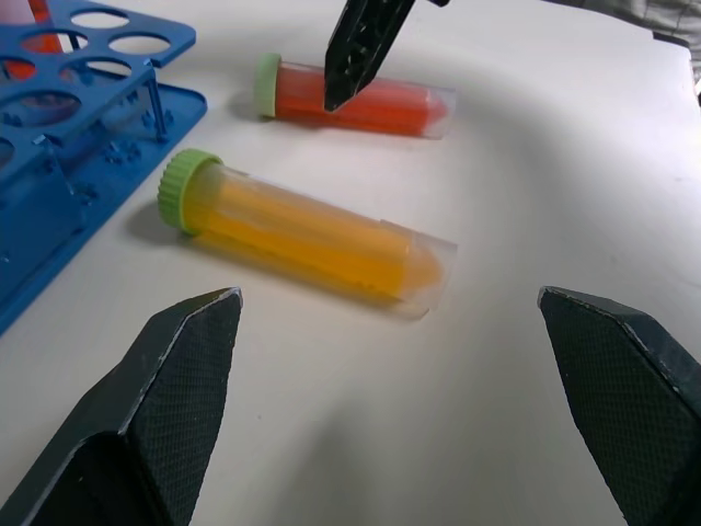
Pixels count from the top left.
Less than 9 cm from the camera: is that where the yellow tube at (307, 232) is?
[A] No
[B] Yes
[A]
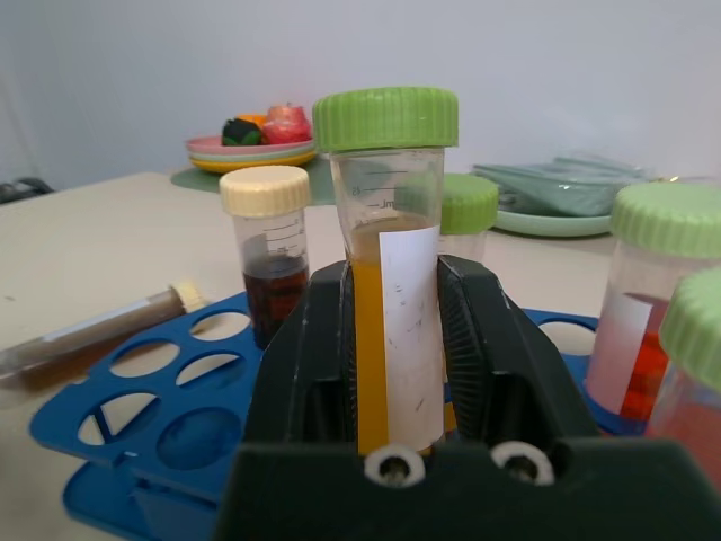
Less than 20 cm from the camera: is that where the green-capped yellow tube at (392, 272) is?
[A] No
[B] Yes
[B]
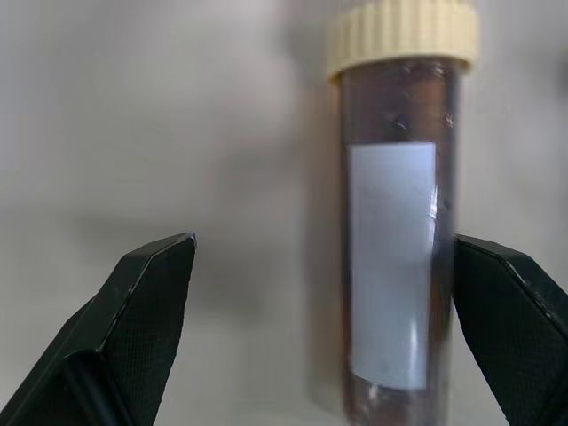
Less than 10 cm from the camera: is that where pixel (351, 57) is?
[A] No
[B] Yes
[B]
